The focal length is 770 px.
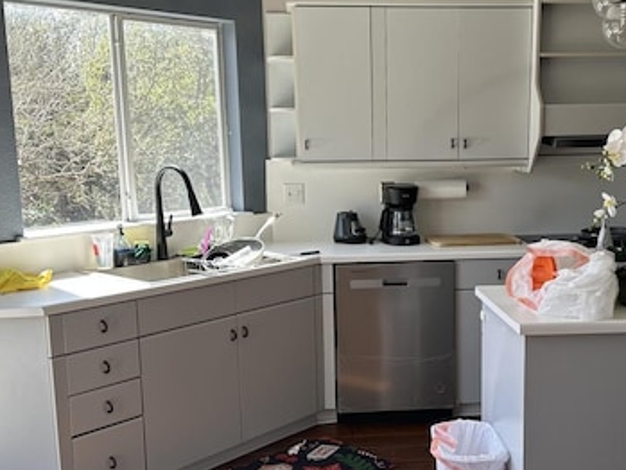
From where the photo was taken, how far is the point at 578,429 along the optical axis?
89.5 inches

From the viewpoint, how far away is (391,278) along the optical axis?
3705 millimetres

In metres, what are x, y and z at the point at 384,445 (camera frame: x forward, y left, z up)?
(3.59, -0.34, -1.00)

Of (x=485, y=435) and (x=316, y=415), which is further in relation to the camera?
(x=316, y=415)

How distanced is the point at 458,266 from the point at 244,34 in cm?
162

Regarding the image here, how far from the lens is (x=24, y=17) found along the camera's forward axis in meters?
3.40

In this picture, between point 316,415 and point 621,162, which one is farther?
point 316,415

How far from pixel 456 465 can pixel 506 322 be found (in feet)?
1.72

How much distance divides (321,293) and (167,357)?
35.1 inches

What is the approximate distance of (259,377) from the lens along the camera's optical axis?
139 inches

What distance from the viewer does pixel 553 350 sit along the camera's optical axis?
224 cm

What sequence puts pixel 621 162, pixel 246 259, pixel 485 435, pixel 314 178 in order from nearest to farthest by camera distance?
pixel 621 162, pixel 485 435, pixel 246 259, pixel 314 178

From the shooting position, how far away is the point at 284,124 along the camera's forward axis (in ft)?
13.6

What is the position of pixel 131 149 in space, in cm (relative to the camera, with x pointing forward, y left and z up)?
(378, 85, 40)

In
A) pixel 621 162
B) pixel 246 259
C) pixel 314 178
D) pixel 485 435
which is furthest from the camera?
pixel 314 178

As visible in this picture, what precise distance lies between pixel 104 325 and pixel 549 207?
2.50 metres

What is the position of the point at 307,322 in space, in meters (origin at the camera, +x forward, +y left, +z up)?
(3.72, 0.02, -0.42)

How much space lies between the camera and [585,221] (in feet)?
13.9

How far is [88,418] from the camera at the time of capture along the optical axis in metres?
2.92

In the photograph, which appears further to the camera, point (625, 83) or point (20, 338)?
point (625, 83)

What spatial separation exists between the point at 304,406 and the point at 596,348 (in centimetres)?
182

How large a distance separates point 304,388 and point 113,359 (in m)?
1.07

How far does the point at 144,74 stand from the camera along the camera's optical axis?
3817 millimetres
